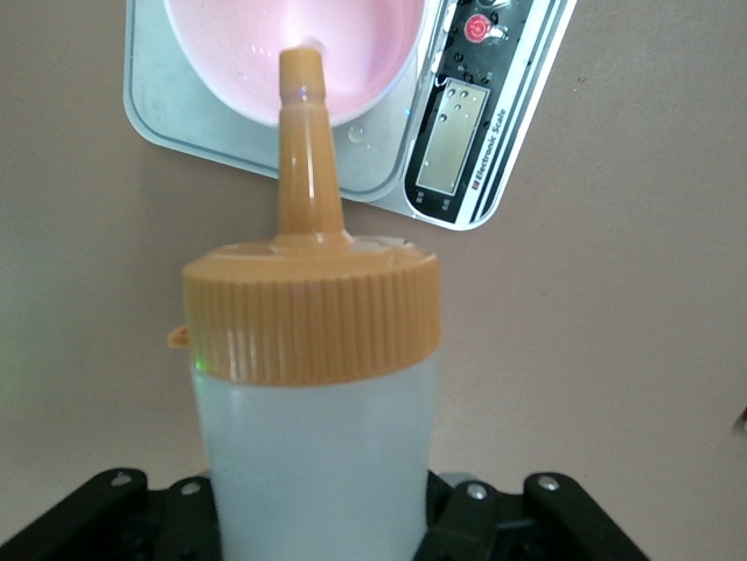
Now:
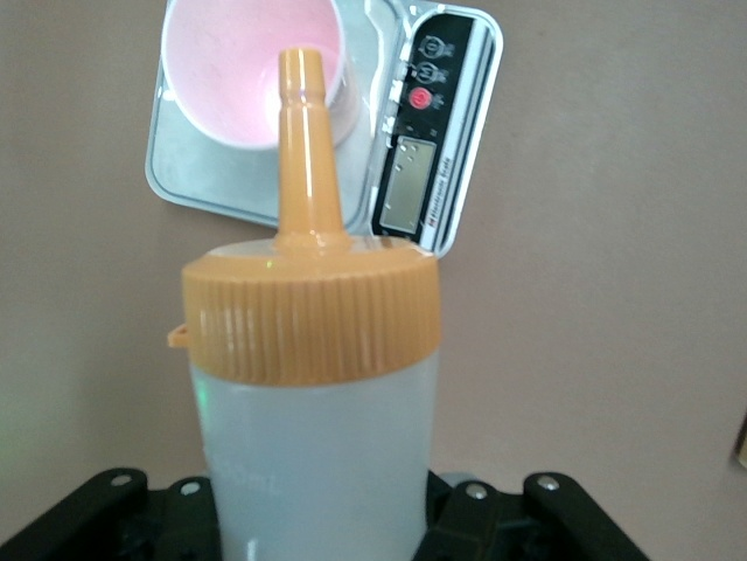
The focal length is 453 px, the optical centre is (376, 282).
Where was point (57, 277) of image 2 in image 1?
[22, 218]
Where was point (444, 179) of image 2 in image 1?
[495, 134]
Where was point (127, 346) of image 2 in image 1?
[116, 298]
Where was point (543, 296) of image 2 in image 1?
[584, 267]
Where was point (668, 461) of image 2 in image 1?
[679, 427]
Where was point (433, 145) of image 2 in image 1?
[486, 91]
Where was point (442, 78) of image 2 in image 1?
[508, 3]
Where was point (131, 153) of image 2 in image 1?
[97, 70]
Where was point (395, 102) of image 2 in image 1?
[444, 31]
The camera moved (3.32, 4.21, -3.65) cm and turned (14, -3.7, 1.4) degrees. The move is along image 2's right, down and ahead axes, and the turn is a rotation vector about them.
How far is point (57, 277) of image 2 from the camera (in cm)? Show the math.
In image 1: (22, 218)
Lens distortion: small
Corrected for the turn = (22, 218) rotated by (-14, 3.7, -1.4) degrees = (68, 338)
Shift in y = 338 − 277 = 61 px
Pixels from centre = 338 − 282 = 56 px
Depth = (focal length × move down − pixels from centre × move ahead) ÷ shift = (453 × 4.21 − 56 × (-3.65)) ÷ 61 = (1907.13 − (-204.4)) ÷ 61 = 2111.53 ÷ 61 = 34.6 cm
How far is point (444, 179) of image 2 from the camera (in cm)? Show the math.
In image 1: (495, 134)
Lens distortion: small
Corrected for the turn = (495, 134) rotated by (-14, 3.7, -1.4) degrees = (518, 245)
Shift in x = 518 − 444 = 74 px
Pixels from centre = 518 − 376 = 142 px
Depth = (focal length × move right − pixels from centre × move ahead) ÷ shift = (453 × 3.32 − 142 × (-3.65)) ÷ 74 = (1503.96 − (-518.3)) ÷ 74 = 2022.26 ÷ 74 = 27.3 cm
